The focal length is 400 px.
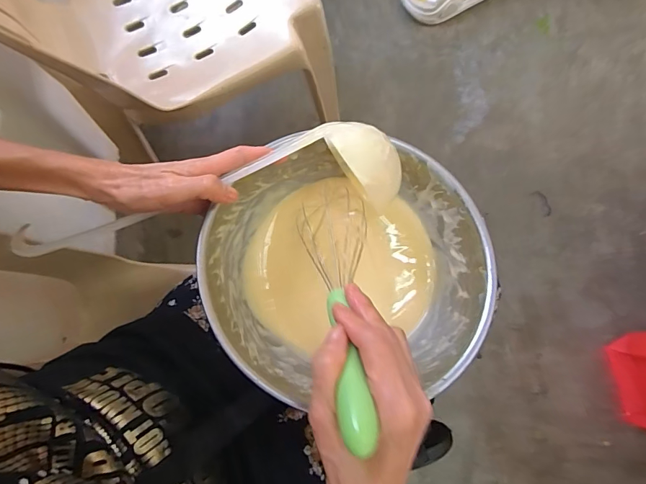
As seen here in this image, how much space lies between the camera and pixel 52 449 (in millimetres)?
236

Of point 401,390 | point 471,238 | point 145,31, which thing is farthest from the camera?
point 145,31

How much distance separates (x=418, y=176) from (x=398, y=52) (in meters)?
0.792

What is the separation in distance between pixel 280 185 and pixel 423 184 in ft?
0.471

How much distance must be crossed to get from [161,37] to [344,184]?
0.430 meters

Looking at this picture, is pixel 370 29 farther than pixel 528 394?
Yes

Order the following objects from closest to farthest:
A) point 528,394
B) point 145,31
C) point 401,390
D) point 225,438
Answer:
point 401,390 → point 225,438 → point 145,31 → point 528,394

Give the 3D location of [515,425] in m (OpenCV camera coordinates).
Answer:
(0.414, 0.395, 0.886)

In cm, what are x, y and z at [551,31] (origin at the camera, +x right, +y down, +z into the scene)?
(60.2, -55.7, 108.9)

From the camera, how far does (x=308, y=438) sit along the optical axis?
374 mm

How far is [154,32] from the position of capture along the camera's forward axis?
2.049ft

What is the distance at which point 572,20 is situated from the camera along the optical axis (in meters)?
1.100

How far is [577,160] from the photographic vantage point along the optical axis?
39.50 inches

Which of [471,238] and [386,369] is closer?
[386,369]

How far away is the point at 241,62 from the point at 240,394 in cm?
45.6

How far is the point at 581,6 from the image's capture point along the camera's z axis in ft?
3.639

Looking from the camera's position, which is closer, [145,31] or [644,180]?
[145,31]

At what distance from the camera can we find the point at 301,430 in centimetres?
37.9

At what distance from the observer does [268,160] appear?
33.5 cm

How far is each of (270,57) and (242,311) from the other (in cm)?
38.6

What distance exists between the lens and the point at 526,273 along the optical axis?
3.128 ft

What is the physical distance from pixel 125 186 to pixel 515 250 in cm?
89.4

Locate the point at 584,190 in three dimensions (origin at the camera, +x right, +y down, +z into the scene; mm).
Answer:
(621, -123, 987)
